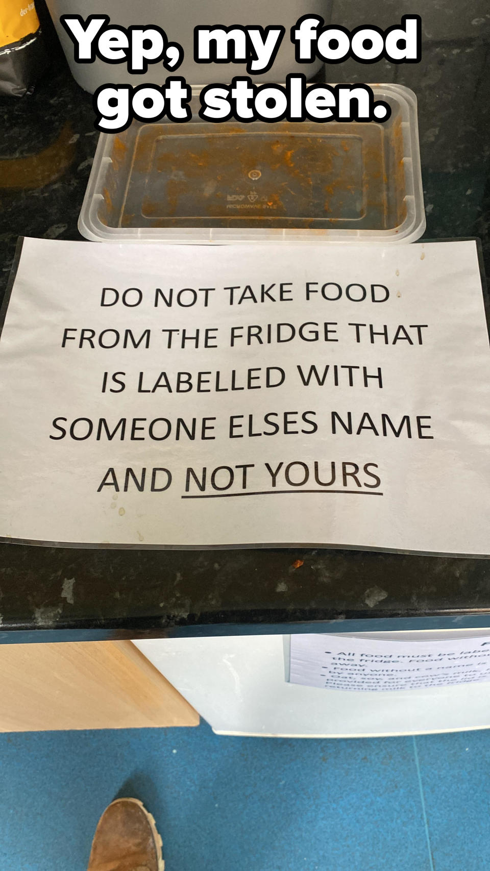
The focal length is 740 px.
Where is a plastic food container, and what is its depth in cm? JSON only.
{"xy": [259, 181], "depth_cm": 47.1}
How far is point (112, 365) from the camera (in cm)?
38.5
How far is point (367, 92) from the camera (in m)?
0.481
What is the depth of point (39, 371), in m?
0.382
